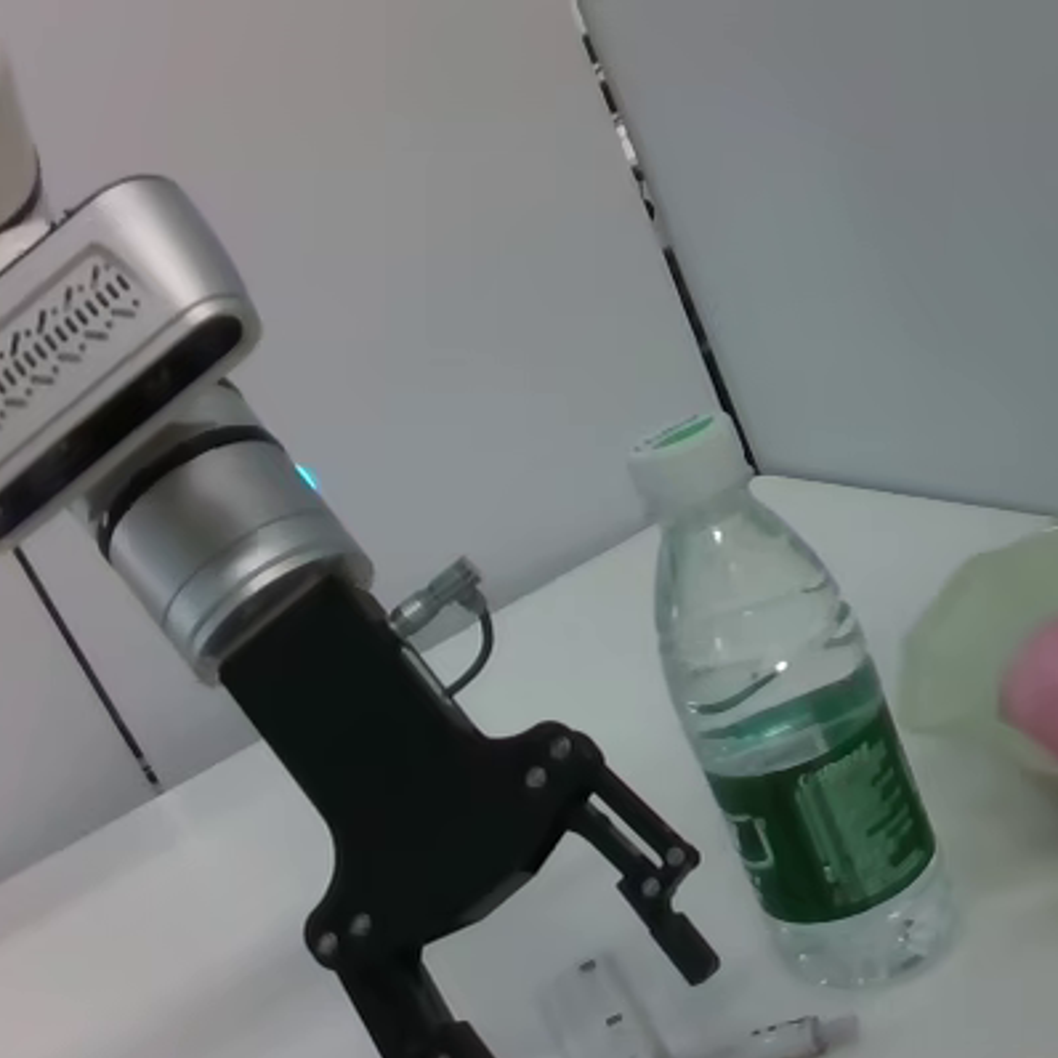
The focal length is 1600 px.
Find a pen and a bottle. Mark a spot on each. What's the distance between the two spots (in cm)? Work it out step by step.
Pen: at (798, 1038), depth: about 47.2 cm
Bottle: at (764, 652), depth: about 45.1 cm
Gap across the image: about 11.3 cm
Depth gap = 47.2 - 45.1 = 2.1 cm
Total distance = sqrt(gap across the image^2 + depth gap^2) = sqrt(11.3^2 + 2.1^2) = 11.5 cm
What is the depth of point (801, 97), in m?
0.793
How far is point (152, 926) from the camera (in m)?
0.730
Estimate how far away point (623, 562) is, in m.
0.969
